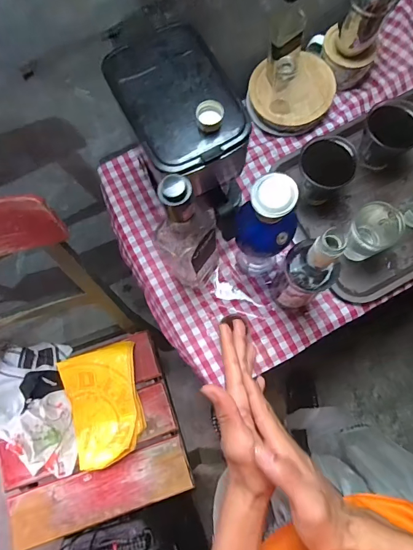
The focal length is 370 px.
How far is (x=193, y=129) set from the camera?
1.451 feet

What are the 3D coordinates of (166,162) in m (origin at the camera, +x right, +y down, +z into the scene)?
(-0.047, -0.134, 0.441)

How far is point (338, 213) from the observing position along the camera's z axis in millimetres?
674

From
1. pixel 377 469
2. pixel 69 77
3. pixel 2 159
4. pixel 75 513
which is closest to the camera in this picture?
pixel 377 469

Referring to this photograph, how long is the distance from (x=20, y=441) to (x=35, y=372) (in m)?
0.150

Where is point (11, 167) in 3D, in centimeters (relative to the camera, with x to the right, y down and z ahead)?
(-32.6, -18.0, 61.9)

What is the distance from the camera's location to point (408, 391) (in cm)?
121.3

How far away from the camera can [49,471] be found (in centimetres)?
81.4

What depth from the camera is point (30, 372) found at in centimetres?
83.5

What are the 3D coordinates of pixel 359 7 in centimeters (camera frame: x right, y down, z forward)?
(23.7, -41.6, 57.5)

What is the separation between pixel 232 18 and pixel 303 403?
1.068 m

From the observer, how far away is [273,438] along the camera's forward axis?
318 mm

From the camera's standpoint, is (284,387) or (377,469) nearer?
(377,469)

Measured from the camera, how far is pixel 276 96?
663mm

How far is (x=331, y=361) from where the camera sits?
123.0cm

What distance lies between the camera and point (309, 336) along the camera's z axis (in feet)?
2.052

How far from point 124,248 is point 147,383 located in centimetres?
35.6

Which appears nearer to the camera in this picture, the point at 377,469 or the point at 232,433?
the point at 232,433

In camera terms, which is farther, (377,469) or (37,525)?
(37,525)

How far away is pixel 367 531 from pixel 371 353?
3.416 ft

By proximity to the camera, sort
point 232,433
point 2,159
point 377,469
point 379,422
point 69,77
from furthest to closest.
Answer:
point 379,422 > point 2,159 > point 69,77 > point 377,469 > point 232,433

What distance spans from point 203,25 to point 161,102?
20.1 cm

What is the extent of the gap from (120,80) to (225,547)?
19.97 inches
